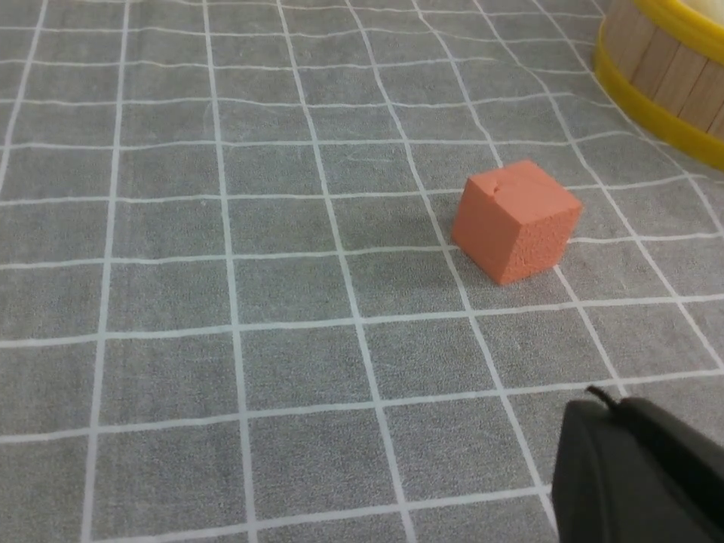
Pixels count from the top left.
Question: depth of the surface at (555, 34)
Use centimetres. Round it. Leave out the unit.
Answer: 47

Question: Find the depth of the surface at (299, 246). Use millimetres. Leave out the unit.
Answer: 286

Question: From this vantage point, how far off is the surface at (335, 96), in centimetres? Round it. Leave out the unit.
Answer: 37

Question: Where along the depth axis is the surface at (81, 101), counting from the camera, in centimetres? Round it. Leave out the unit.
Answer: 34

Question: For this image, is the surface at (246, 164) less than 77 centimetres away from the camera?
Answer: Yes

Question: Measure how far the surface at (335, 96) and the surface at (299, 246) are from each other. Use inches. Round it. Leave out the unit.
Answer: 5

